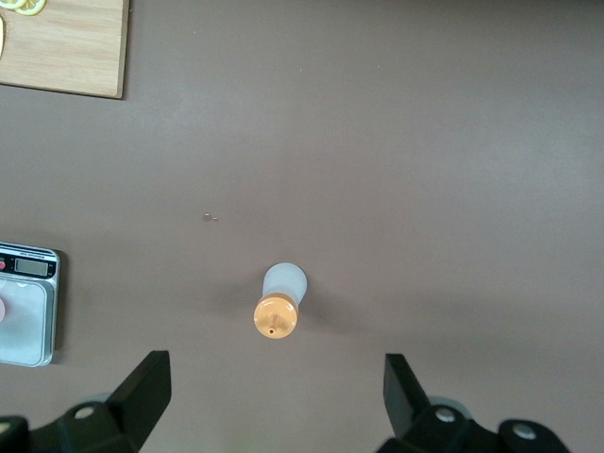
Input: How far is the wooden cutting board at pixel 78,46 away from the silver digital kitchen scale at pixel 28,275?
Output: 377 mm
